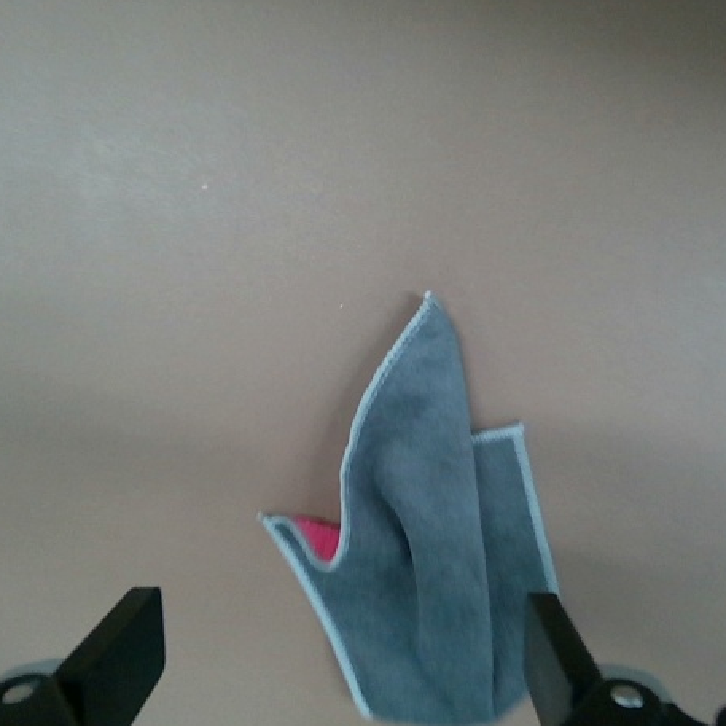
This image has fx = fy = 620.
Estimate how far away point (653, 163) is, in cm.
34.6
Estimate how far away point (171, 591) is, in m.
0.38
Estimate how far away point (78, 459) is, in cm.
37.4
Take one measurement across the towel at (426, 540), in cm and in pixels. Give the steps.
Real size ≈ 20.5 cm
Opposite edges: (358, 407), (511, 706)
Size in pixels = √((511 - 358)² + (706 - 407)²) = 336 px
